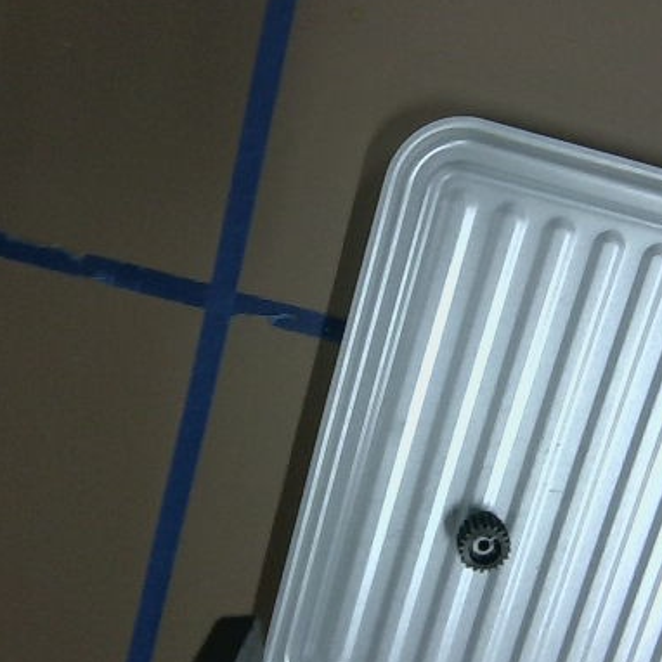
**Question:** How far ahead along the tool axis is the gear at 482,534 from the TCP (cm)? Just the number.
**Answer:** 15.9

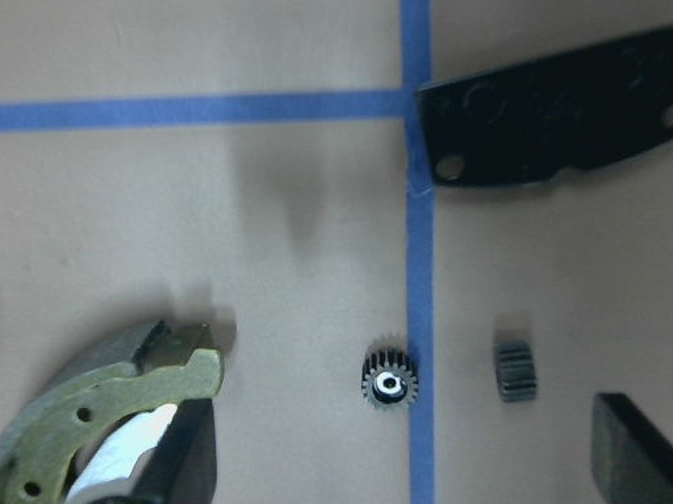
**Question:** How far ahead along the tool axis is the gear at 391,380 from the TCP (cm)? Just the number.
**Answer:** 7.3

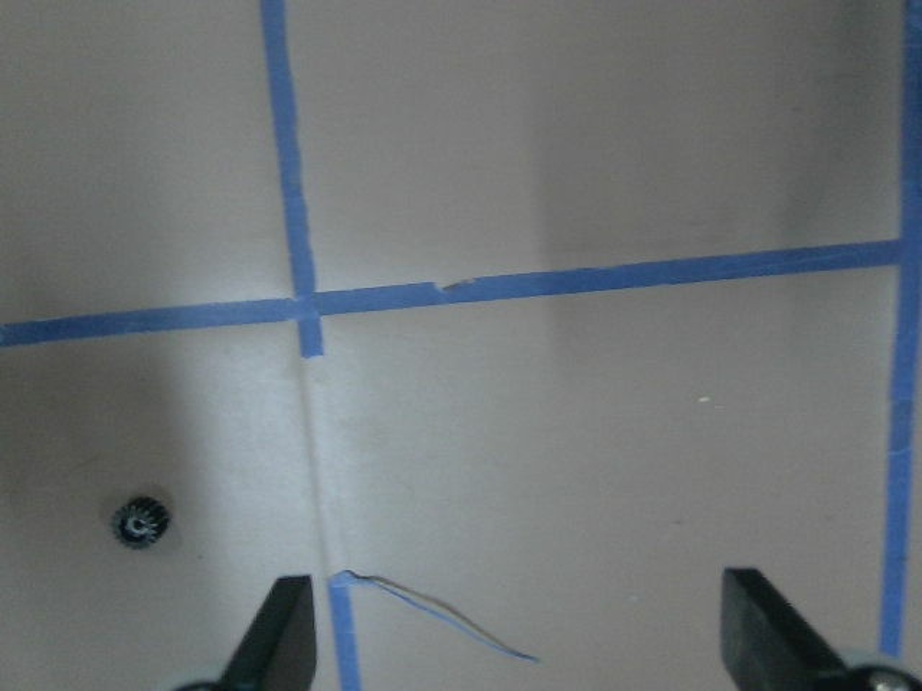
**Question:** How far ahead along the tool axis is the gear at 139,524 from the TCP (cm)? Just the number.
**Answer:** 17.0

